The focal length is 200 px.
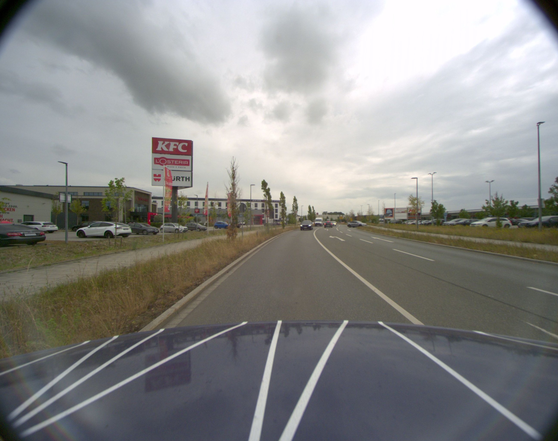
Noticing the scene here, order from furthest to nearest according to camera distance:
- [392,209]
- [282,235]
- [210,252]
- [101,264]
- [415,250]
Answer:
1. [392,209]
2. [282,235]
3. [415,250]
4. [210,252]
5. [101,264]

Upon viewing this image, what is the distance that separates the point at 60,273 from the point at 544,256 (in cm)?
1850

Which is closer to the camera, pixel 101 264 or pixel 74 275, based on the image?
pixel 74 275

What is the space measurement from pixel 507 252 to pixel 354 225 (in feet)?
123

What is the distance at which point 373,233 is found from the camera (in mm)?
25343

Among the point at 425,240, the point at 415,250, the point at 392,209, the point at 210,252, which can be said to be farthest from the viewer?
the point at 392,209

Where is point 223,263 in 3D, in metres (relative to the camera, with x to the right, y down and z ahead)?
(-2.21, 1.57, 7.66)

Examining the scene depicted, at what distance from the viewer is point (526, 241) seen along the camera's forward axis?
12947 millimetres

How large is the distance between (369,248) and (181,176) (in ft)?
142

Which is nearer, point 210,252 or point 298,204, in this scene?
point 210,252

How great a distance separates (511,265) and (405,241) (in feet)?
27.7

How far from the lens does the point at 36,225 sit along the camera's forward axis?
24164 mm

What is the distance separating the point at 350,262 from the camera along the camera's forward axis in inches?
306

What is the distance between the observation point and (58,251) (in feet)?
42.1

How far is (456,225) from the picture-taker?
102 ft

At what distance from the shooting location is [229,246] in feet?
32.9

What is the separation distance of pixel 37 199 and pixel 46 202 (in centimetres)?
134

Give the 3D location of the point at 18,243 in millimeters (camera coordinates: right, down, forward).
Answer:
(-15648, 1232, 11727)

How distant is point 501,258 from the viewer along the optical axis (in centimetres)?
852

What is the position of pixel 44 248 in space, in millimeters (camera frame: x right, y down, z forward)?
(-15320, 1665, 12738)

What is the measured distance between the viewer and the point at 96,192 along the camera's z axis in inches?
1815

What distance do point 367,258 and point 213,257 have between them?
6.70m

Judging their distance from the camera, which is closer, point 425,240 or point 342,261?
point 342,261
